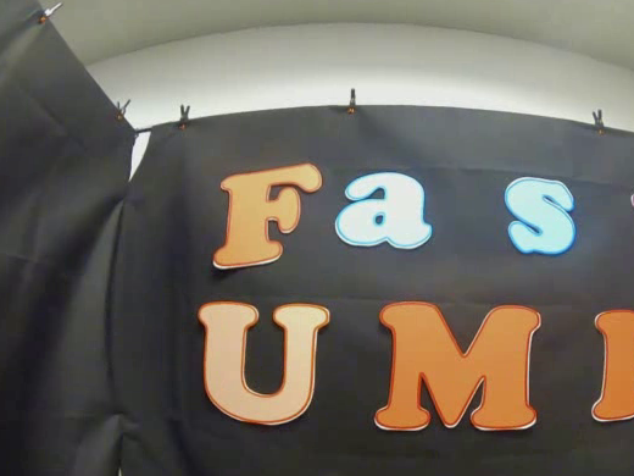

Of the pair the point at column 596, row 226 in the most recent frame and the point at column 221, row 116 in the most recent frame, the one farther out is the point at column 221, row 116 in the most recent frame.
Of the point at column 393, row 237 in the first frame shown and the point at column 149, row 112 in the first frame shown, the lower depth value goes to the point at column 393, row 237 in the first frame shown.
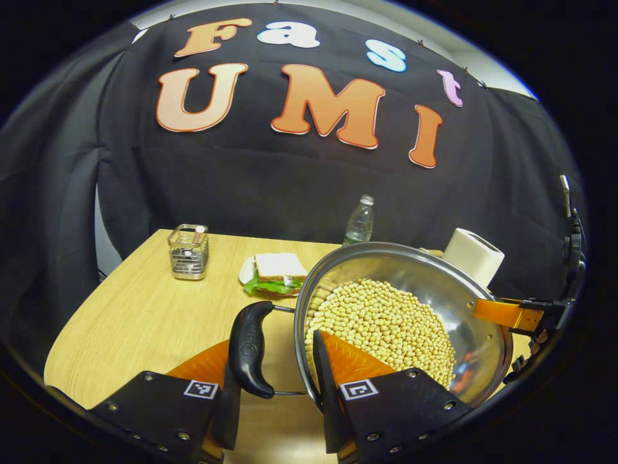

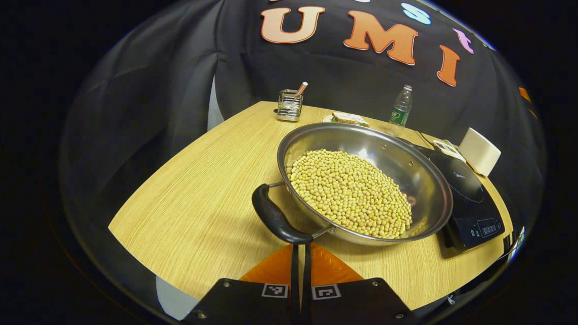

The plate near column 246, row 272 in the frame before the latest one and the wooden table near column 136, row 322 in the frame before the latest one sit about 26.9 centimeters from each other.
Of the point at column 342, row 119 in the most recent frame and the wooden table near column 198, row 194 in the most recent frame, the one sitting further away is the point at column 342, row 119 in the most recent frame.
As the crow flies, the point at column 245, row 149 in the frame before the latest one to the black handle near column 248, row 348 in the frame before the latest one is 62.6 centimeters.
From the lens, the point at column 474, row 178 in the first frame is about 93.9 centimeters away.
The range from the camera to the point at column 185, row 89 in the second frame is 43.3 centimeters.
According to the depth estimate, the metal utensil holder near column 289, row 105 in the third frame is 47.8 centimeters from the camera.
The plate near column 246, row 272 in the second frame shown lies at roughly 43.6 centimeters from the camera.
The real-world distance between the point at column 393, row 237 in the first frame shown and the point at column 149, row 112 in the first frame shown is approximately 114.8 centimeters.
